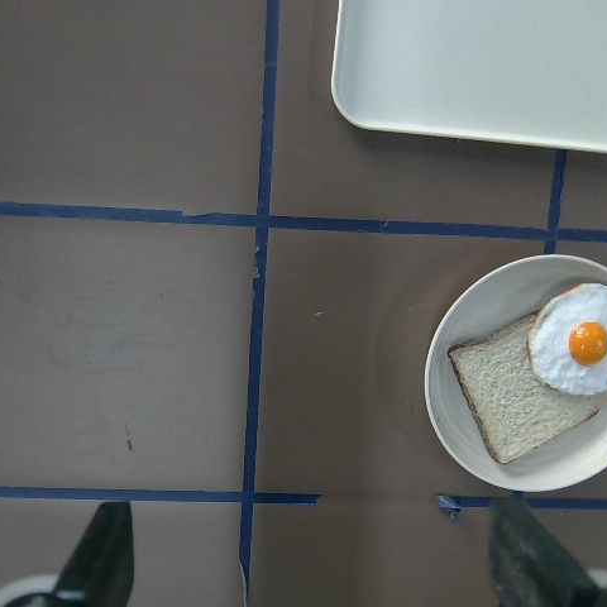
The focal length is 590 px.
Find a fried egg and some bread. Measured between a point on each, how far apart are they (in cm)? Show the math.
Fried egg: pixel (583, 334), depth ≈ 45.6 cm
Bread: pixel (519, 414), depth ≈ 48.6 cm
Gap across the image ≈ 7.7 cm
Depth gap = 48.6 − 45.6 = 3.0 cm
Total distance = √(gap across the image² + depth gap²) = √(7.7² + 3.0²) = 8.3 cm
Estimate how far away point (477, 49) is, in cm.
44.6
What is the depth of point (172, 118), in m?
0.45
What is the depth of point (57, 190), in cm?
45.6
